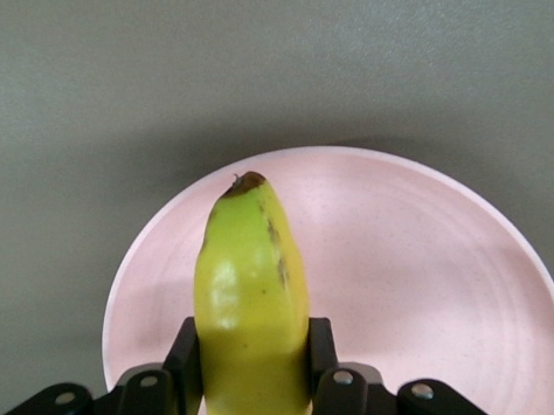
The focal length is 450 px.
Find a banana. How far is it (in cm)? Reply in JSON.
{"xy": [250, 303], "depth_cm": 13.3}
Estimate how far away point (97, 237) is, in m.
0.217
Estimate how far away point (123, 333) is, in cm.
20.3
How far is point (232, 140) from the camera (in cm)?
20.0
